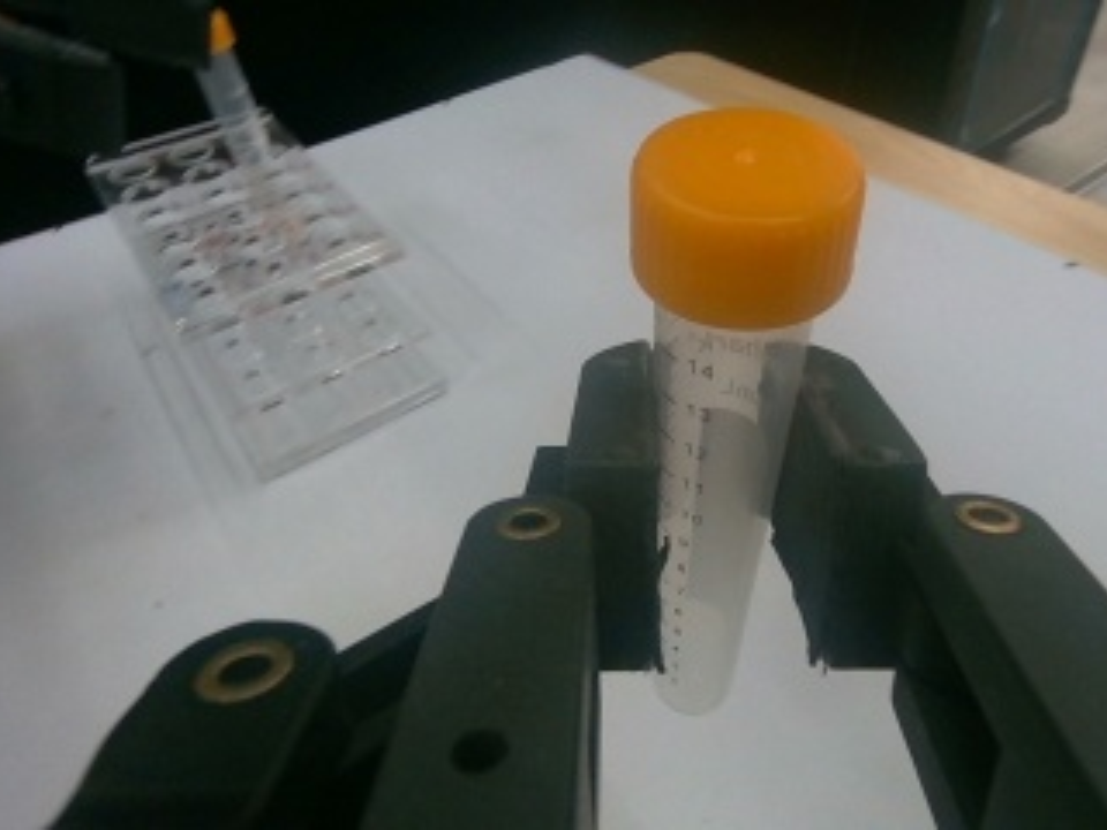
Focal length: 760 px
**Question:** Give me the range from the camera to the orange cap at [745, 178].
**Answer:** ~61 mm

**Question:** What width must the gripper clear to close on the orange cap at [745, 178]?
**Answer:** ~19 mm

